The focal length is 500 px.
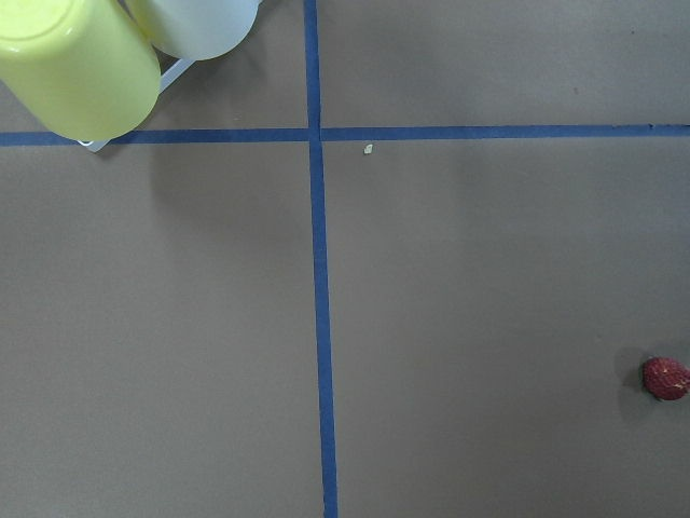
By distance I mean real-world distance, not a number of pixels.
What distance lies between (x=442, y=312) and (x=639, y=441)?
0.18 meters

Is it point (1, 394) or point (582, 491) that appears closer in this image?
point (1, 394)

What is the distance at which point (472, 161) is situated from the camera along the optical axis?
1.236 feet

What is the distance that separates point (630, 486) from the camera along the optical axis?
1.203ft

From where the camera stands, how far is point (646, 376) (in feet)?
1.19

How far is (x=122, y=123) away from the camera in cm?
26.8

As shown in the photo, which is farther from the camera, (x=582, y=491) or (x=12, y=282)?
(x=582, y=491)

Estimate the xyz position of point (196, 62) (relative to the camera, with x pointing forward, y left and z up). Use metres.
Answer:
(0.364, 0.108, 0.145)

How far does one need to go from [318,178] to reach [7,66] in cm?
20.0

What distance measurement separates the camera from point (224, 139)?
361 millimetres

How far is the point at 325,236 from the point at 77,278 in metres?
0.17

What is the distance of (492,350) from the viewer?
36.6 cm

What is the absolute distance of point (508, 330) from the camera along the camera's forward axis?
1.207ft

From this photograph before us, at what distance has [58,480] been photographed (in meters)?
0.33

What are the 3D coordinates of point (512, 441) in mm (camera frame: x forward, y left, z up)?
(361, -120, -130)

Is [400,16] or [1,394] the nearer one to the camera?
[1,394]

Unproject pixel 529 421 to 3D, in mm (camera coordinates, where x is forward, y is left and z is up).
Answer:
(364, -134, -116)

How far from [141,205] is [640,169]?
0.38 metres

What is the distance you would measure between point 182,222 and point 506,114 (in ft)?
0.83

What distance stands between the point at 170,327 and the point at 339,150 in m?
0.17

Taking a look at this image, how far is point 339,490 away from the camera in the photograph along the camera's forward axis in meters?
0.35
